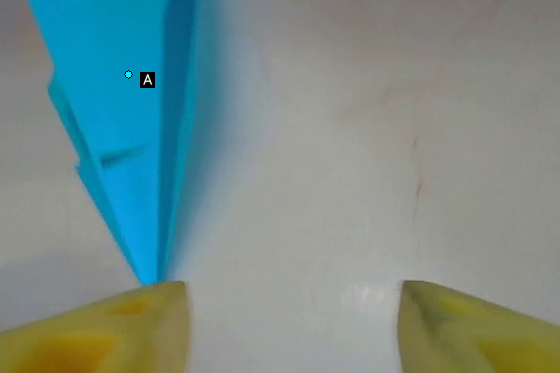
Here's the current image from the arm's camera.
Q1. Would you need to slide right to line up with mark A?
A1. no

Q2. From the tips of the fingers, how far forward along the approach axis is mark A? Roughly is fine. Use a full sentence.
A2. Projected onto the approach axis, the distance from the fingertips to mark A comes to 0.15 m.

